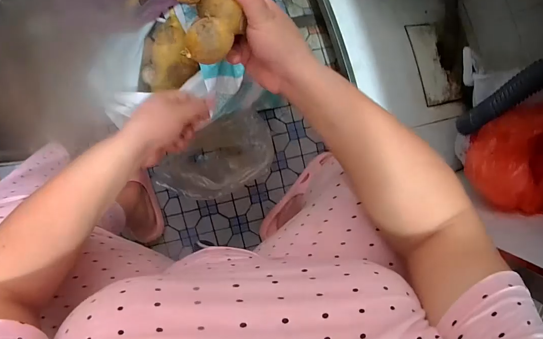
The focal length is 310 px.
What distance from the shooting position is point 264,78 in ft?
0.98

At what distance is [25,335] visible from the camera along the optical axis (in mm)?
141

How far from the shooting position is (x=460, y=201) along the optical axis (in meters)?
0.24

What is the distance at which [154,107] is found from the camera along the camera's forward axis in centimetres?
31.8

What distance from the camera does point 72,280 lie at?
0.938ft

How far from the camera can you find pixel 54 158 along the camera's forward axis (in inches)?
15.31

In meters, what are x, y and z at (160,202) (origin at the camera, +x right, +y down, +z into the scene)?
(-0.259, 0.076, 0.698)

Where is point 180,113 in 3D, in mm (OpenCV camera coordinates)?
(-99, -63, 331)

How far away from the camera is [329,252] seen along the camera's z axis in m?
0.35

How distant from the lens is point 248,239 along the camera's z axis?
2.440 feet

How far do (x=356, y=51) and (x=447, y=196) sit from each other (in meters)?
0.49

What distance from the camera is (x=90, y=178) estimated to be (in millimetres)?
252

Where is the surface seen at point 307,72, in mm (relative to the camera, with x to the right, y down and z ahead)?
(34, -85, 268)
